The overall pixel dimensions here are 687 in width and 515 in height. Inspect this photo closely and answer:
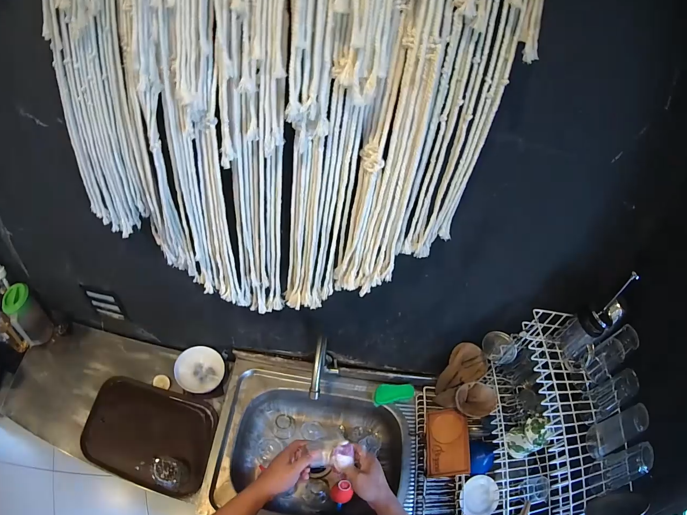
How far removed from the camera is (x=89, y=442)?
57.7 centimetres

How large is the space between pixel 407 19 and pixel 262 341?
805 millimetres

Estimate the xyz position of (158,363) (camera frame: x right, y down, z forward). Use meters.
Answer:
(-0.556, 0.320, 0.848)

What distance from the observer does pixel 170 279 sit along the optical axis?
734 mm

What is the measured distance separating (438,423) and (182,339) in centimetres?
77.0

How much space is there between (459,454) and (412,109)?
0.82m

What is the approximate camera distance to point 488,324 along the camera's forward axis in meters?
0.69

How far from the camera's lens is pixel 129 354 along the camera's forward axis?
0.86 metres

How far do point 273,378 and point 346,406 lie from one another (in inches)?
10.32

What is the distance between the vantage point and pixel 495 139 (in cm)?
44.3

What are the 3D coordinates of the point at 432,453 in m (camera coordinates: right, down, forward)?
(0.254, 0.519, 0.750)

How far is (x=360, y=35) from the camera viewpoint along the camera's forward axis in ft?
0.92

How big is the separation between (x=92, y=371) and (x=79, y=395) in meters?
0.10

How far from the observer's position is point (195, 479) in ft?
2.10

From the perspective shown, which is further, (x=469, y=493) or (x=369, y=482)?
(x=469, y=493)

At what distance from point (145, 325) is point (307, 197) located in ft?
2.29

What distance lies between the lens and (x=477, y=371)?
756 millimetres

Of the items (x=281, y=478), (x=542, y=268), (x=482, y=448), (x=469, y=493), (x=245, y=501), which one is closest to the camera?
(x=245, y=501)

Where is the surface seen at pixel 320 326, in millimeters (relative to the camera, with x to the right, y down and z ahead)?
(-54, 165, 774)

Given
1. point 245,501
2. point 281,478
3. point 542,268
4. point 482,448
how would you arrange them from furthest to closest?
point 482,448 → point 542,268 → point 281,478 → point 245,501

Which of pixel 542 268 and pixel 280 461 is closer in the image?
pixel 280 461

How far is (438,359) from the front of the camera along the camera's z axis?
83.8cm
